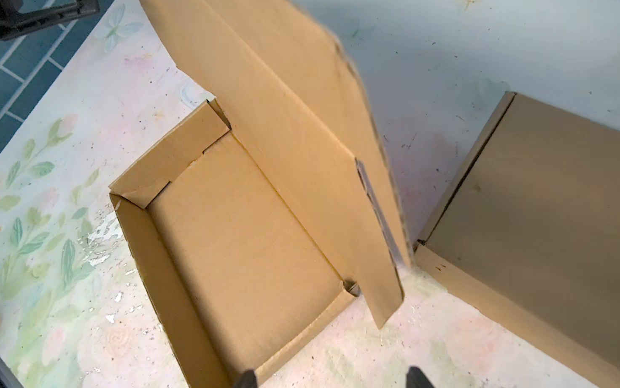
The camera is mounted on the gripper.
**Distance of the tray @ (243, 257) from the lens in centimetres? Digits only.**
34.0

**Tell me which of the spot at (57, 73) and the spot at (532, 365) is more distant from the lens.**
spot at (57, 73)

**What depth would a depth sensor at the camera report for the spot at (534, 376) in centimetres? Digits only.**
22.1

